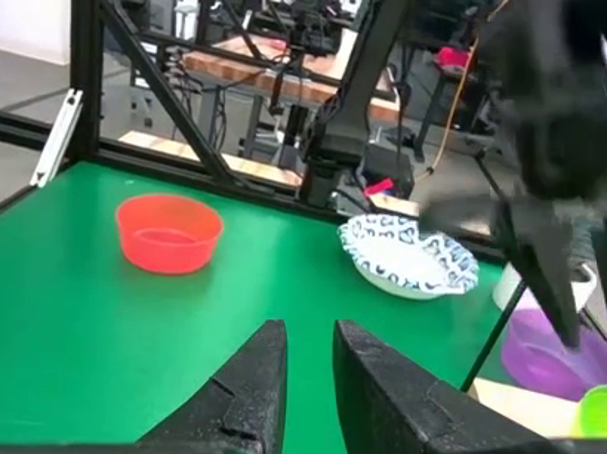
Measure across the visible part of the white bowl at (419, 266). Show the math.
Actual size ≈ 16.4 cm
Opposite edges: (341, 228), (471, 289)
Size in the image = √((471 − 341)² + (289 − 228)²) = 144 px
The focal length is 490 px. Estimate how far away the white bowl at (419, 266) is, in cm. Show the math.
Depth = focal length × actual size / size in the image = 490 × 16.4 / 144 = 55.8 cm
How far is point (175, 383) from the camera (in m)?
0.379
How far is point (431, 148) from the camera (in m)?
3.167
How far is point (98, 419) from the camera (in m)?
0.336
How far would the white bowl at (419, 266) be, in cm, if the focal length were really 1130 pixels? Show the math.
Depth = focal length × actual size / size in the image = 1130 × 16.4 / 144 = 128.7 cm
